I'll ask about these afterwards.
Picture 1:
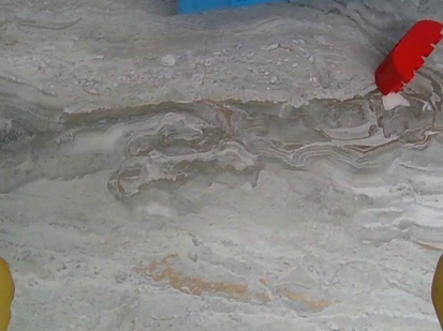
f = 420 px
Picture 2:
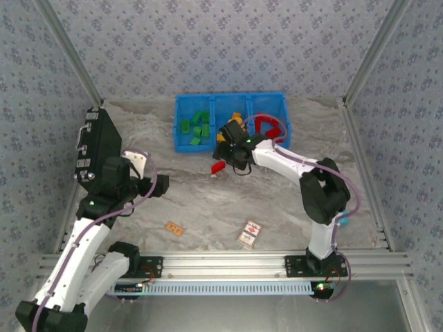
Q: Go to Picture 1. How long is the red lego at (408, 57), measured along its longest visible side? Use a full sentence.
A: The true length of the red lego at (408, 57), not its pixel size, is 2.7 in.
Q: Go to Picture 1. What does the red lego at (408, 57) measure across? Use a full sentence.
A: The real width of the red lego at (408, 57) is roughly 0.9 in.
